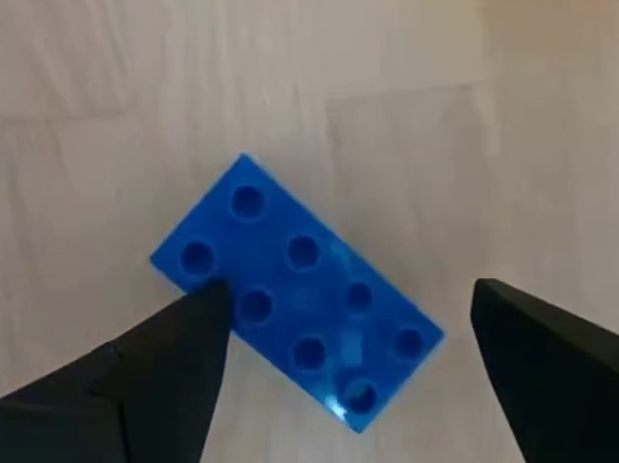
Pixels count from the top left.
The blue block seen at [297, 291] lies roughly 12 millimetres from the fingertips.
